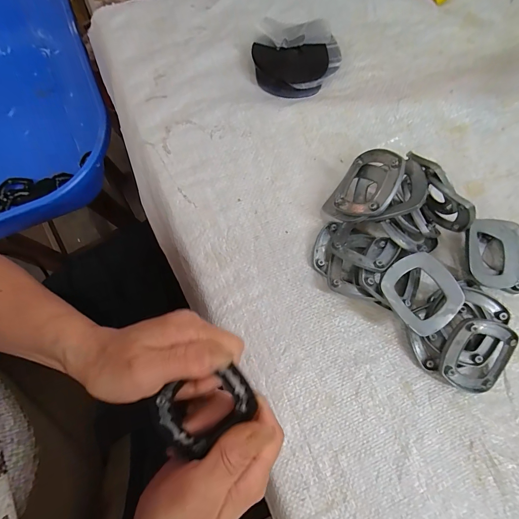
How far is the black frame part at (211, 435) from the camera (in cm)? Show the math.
Edge pixels: (163, 439), (244, 376)
True size ≈ 6.6 cm
Apparent size = √((244 - 163)² + (439 - 376)²) = 103 px
Focal length ≈ 310 px
Depth = focal length × true size / apparent size = 310 × 6.6 / 103 = 19.9 cm
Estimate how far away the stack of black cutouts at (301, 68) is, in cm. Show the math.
Edge pixels: (254, 63), (341, 59)
True size ≈ 9.8 cm
Apparent size = √((341 - 254)² + (63 - 59)²) = 87 px
Depth = focal length × true size / apparent size = 310 × 9.8 / 87 = 34.9 cm
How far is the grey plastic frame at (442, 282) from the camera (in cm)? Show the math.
Edge pixels: (395, 263), (448, 323)
True size ≈ 6.6 cm
Apparent size = √((448 - 395)² + (323 - 263)²) = 80 px
Depth = focal length × true size / apparent size = 310 × 6.6 / 80 = 25.6 cm
